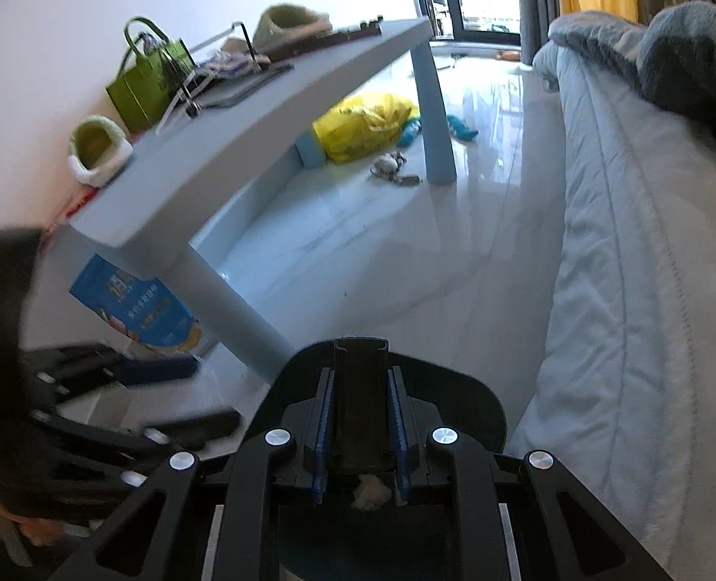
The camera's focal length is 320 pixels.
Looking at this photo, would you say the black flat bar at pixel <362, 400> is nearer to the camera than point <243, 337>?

yep

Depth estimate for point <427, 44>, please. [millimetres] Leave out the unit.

532

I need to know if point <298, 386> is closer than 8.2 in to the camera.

nope

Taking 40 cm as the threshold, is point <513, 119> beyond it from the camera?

yep

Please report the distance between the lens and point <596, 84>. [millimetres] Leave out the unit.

284

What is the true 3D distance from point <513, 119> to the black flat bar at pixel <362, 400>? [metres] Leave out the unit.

1.231

